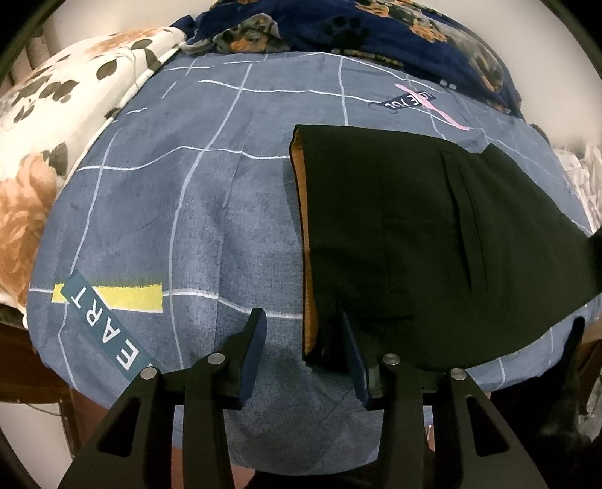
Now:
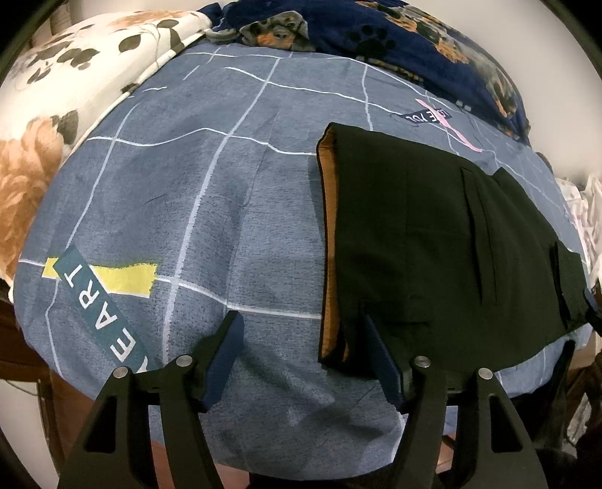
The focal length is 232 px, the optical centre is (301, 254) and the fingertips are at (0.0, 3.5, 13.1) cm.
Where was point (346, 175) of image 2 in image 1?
[315, 174]
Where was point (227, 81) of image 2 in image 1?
[203, 93]
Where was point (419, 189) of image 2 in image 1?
[393, 179]
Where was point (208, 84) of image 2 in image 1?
[185, 99]
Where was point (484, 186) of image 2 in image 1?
[468, 168]
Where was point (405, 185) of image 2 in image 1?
[378, 177]
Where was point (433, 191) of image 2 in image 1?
[409, 179]
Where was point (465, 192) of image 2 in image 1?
[446, 177]
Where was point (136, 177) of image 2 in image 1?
[126, 199]
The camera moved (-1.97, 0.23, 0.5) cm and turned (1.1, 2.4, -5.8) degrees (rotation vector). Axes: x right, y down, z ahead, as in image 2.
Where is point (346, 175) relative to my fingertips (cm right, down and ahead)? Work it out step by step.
In image 1: (315, 174)
Lens distortion: small
Corrected for the turn = (315, 174) rotated by (-1.1, -2.4, 5.8) degrees = (313, 180)
Shift in x = 313 - 346 = -33 px
Pixels from centre = 313 - 301 = 12 px
Depth = (focal length * move right - pixels from centre * move ahead) / shift = (232 * (-1.97) - 12 * 0.5) / (-33) = (-457.04 - 6) / (-33) = -463.04 / (-33) = 14.0 cm
Right of the camera ~ 2.9 cm
Down from the camera ~ -5.1 cm
From the fingertips = (right, down, depth) - fingertips = (2.9, -5.1, 14.0) - (0.0, 3.5, 13.1) = (2.9, -8.6, 0.9) cm
Is that point where the fingertips would close? no
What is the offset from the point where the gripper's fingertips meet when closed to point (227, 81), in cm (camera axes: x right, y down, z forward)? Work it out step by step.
In image 1: (203, 93)
Lens distortion: too large to triangulate
Estimated depth ~ 19.7 cm
Right of the camera ~ -8.3 cm
Down from the camera ~ -19.5 cm
From the fingertips = (right, down, depth) - fingertips = (-8.3, -19.5, 19.7) - (0.0, 3.5, 13.1) = (-8.3, -23.0, 6.6) cm
Is that point where the fingertips would close? no
